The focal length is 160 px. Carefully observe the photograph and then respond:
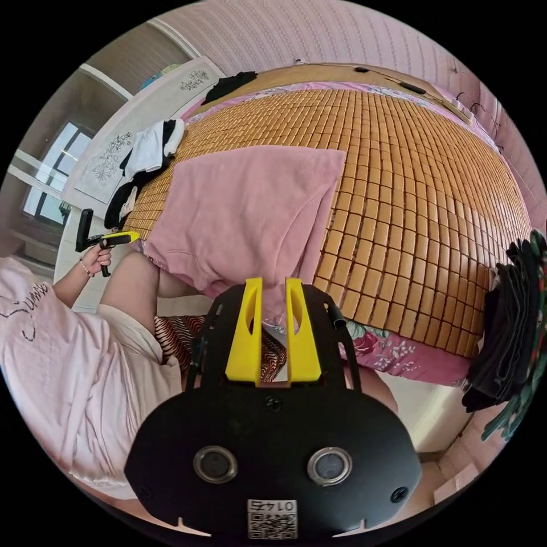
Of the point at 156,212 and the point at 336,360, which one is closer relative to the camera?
the point at 336,360

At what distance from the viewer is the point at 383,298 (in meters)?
0.206

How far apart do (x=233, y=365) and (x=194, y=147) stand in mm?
846

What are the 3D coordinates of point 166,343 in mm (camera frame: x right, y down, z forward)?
(-291, 173, 353)

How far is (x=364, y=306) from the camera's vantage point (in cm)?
21.3

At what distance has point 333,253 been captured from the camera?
0.245 metres

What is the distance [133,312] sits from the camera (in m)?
0.343

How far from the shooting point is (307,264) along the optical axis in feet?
0.784

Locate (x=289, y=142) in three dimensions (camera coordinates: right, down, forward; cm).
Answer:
(4.1, -36.4, 33.5)

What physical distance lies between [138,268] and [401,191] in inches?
30.23

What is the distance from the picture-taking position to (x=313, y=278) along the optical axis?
248 millimetres

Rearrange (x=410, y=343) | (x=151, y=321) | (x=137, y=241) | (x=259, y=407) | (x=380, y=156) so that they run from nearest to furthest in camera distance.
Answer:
(x=259, y=407), (x=410, y=343), (x=380, y=156), (x=151, y=321), (x=137, y=241)

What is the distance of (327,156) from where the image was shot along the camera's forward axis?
0.712ft

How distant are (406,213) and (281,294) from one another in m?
0.264

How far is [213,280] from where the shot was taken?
1.020 feet

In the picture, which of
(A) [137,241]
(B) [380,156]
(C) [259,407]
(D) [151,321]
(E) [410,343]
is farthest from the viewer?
(A) [137,241]

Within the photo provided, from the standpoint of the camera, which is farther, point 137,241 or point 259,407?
point 137,241

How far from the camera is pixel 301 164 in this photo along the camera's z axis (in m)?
0.231

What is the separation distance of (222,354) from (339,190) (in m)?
0.317

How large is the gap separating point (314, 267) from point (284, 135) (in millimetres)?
415

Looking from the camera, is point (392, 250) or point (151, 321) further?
point (151, 321)

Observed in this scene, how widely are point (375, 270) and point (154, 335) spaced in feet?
1.807

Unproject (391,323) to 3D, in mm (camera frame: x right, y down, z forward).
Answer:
(174, 66, 194)
